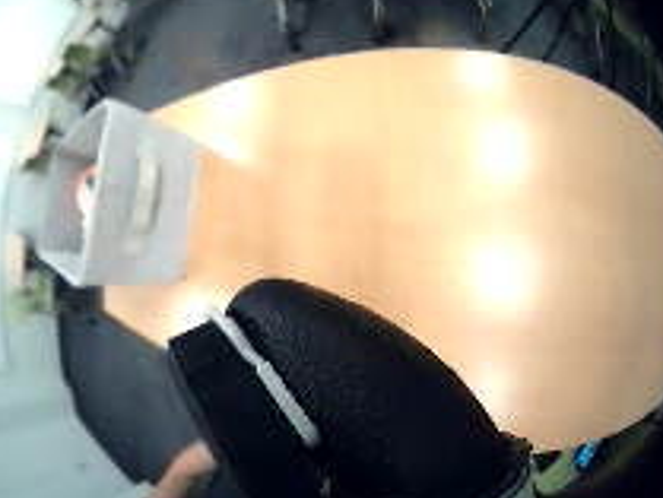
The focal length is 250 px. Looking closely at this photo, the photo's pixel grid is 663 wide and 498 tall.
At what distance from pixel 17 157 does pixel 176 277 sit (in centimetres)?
288.2

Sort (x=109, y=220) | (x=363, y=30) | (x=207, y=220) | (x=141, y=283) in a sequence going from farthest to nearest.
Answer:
1. (x=363, y=30)
2. (x=207, y=220)
3. (x=141, y=283)
4. (x=109, y=220)

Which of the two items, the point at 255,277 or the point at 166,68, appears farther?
the point at 166,68

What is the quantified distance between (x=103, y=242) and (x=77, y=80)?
3.099 metres

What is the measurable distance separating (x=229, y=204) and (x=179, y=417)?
5.089ft

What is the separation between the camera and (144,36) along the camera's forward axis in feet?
4.916

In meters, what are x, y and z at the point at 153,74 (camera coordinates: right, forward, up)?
(-1.395, 1.387, 1.532)

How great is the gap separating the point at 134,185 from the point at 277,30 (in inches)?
63.07

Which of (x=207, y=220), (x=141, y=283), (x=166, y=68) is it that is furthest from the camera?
(x=166, y=68)

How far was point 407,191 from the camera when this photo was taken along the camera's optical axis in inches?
10.40

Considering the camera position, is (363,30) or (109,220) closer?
(109,220)

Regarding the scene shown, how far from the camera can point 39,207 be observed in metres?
1.227

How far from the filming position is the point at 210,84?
1.243 meters

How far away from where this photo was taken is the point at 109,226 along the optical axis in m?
0.189

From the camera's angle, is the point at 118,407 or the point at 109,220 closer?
the point at 109,220

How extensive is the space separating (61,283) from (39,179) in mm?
1169

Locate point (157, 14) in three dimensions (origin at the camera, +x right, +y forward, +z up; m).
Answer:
(-1.683, 1.500, 2.721)

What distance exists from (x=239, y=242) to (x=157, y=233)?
0.364 ft

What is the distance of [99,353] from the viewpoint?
1.309m

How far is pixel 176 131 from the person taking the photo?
0.864 feet

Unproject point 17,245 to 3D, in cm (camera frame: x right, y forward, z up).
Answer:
(-219.0, 78.9, -7.3)

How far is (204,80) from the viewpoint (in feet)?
4.130

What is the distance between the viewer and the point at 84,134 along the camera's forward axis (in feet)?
0.739
